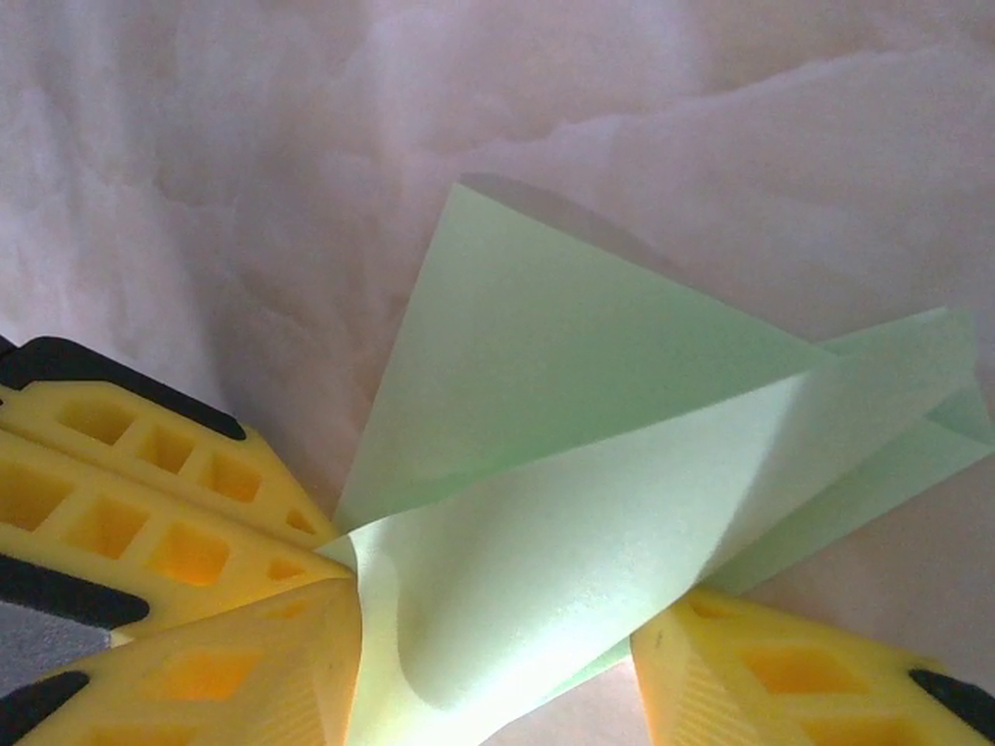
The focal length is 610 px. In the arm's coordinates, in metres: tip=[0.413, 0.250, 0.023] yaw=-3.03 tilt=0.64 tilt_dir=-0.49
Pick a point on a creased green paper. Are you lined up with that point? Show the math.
Creased green paper: pixel (593, 439)
Where the gripper would land, going straight down: (512, 602)
Gap right in the image: about 0.012 m
Gap up in the image: about 0.027 m
Image right, in the arm's axes = (cos(yaw), sin(yaw)) = (cos(-3.03), sin(-3.03)) = (-0.994, -0.111)
Image up, in the arm's axes = (-sin(yaw), cos(yaw)) = (0.111, -0.994)
Move = gap right * image right + gap up * image up = 0.012 * (-0.994, -0.111) + 0.027 * (0.111, -0.994) = (-0.009, -0.028) m
Goal = tip + move = (0.413, 0.250) + (-0.009, -0.028) = (0.404, 0.222) m
Distance to move = sqrt((-0.009)^2 + (-0.028)^2) = 0.029 m
Lined up (within 0.02 m)? 0.029 >= 0.02, so no
